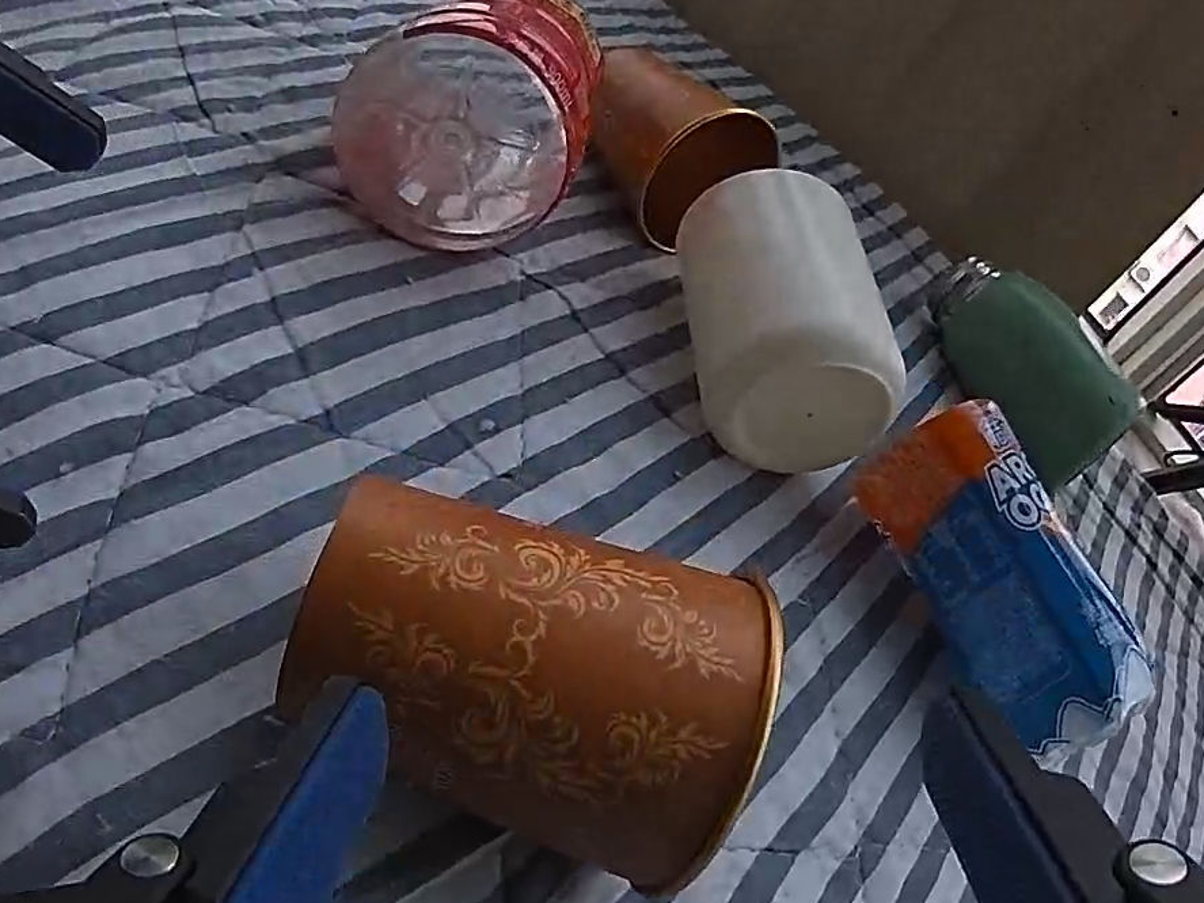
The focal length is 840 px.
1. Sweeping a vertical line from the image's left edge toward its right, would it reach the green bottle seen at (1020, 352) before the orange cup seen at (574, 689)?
no
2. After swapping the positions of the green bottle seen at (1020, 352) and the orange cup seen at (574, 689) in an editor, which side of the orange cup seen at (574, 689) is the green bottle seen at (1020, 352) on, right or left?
left
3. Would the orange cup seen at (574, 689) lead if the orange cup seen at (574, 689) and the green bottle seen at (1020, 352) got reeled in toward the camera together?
yes
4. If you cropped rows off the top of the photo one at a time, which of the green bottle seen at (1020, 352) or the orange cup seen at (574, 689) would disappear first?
the green bottle
